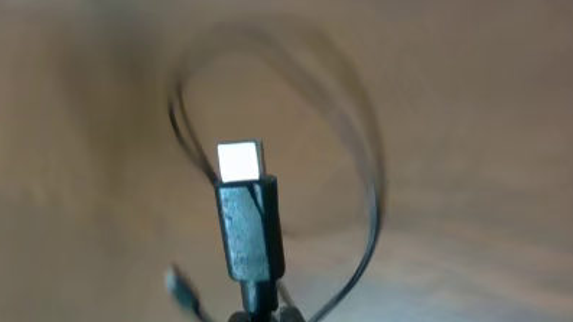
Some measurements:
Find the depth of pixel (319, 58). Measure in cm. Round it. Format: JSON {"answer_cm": 37}
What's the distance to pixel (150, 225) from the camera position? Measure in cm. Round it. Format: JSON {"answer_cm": 44}
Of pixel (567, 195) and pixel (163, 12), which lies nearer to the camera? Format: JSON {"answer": "pixel (567, 195)"}
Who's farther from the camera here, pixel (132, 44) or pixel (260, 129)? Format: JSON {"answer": "pixel (132, 44)"}
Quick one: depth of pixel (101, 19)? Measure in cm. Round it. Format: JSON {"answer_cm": 51}
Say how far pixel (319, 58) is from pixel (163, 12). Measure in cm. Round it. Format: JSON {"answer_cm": 19}
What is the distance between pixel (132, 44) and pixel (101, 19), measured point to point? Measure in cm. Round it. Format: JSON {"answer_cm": 6}
